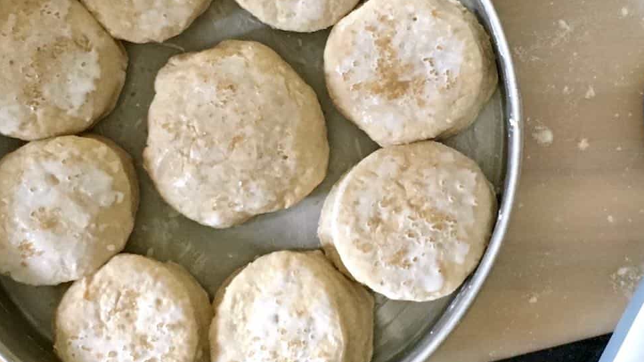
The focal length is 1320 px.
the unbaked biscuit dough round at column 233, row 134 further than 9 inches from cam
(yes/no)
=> Yes
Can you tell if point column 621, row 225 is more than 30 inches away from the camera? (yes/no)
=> No
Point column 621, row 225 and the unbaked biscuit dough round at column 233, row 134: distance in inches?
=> 6.4 inches
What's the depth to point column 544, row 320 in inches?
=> 21.0 inches
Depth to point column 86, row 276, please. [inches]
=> 20.2 inches
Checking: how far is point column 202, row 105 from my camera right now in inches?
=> 20.1 inches
